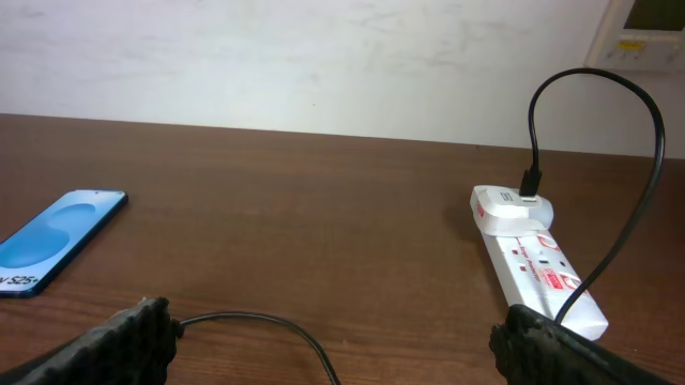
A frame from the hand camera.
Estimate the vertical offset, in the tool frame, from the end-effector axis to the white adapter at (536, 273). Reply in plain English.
It's 4.7in down in the gripper's frame.
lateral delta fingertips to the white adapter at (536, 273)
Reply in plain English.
About 6.8in right, I think.
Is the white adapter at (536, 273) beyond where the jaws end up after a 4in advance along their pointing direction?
yes
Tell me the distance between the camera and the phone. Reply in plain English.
Somewhere near 12.9in.
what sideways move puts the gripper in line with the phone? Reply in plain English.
My estimate is 11.3in left.
